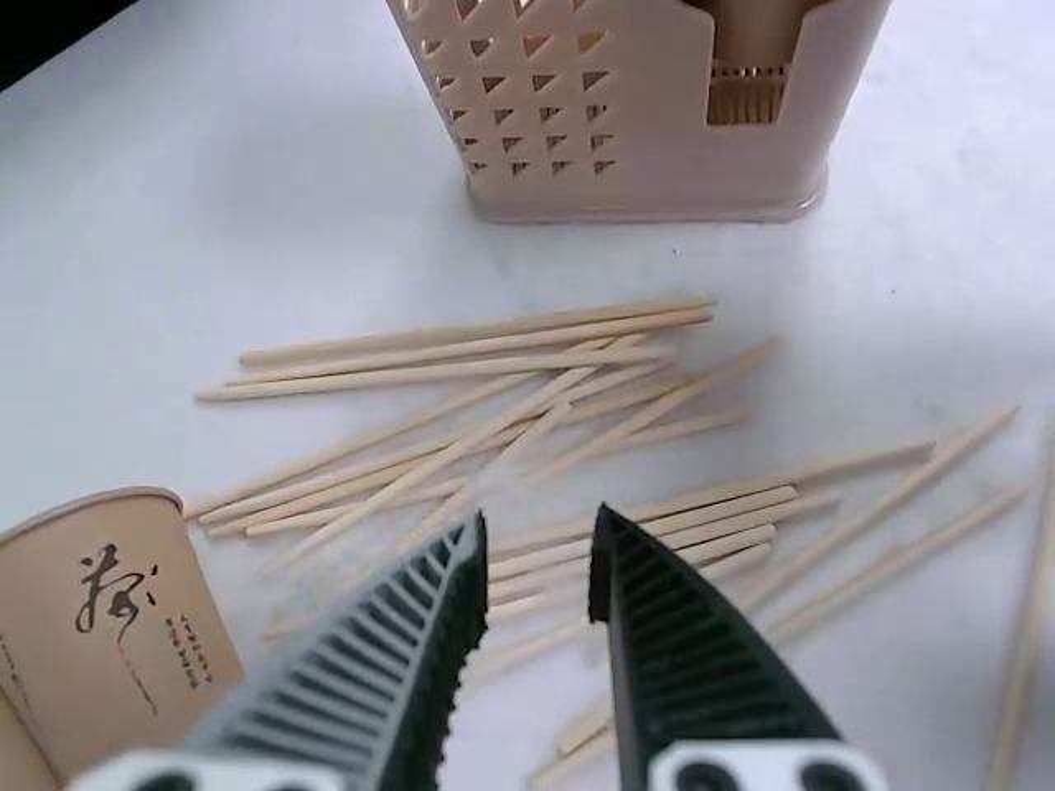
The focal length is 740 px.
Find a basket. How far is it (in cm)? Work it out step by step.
Position in the image: (628, 117)
Opposite edges: (439, 112), (844, 112)
Apparent span = 844 - 439 = 405 px
Real span ≈ 13.2 cm
Depth = focal length · real span / apparent span = 740 · 13.2 / 405 = 24.1 cm
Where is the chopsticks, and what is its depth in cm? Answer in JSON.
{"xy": [495, 414], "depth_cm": 29.0}
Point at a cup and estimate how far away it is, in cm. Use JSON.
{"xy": [99, 625], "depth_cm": 22.3}
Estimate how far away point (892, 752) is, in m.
0.235
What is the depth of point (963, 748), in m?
0.232
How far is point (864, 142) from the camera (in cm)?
30.3
